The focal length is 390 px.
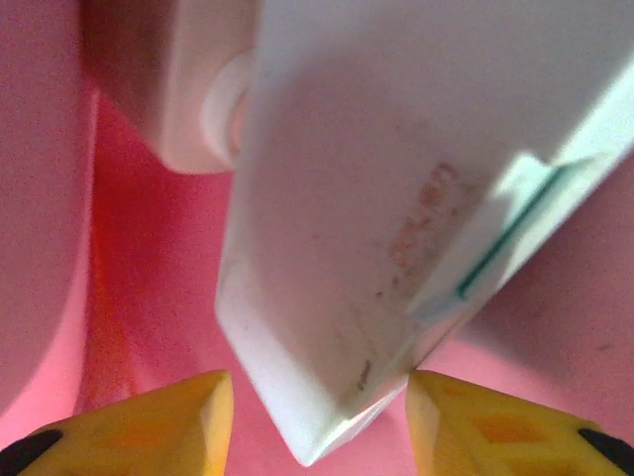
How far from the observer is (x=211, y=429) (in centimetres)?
7.5

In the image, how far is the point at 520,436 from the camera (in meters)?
0.07

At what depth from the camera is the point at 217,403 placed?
0.08 m

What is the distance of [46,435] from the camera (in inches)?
2.43

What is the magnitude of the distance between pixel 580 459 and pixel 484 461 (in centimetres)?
1.5

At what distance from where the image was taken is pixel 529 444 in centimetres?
6.0

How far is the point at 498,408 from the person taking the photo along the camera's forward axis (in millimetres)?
72

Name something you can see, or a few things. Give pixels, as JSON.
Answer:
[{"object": "white flat pack", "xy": [396, 198]}]

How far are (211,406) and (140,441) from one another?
0.01m

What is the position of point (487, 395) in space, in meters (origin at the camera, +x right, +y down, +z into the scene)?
(0.034, 0.030, 0.076)

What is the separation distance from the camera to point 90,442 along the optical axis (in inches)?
2.37

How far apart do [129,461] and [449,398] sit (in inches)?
2.24

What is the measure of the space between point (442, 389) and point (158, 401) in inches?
2.20

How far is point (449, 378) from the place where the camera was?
8.4 cm

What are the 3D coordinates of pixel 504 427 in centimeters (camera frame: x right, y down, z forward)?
(3.5, 3.4, 7.1)
